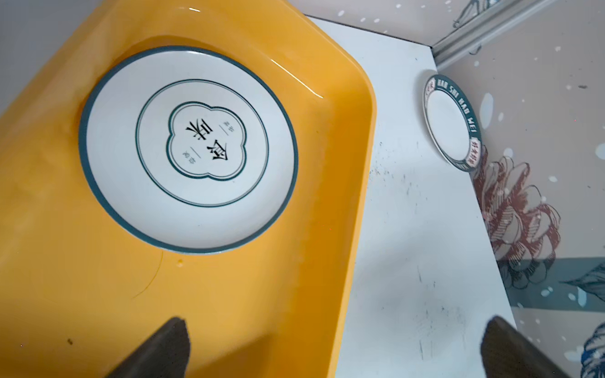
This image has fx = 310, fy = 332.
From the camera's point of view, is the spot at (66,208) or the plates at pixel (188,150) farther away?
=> plates at pixel (188,150)
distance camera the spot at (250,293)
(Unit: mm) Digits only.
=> 300
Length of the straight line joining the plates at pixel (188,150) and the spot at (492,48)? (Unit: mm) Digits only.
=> 587
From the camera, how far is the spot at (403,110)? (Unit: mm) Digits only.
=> 490
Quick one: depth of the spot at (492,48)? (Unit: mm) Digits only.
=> 547
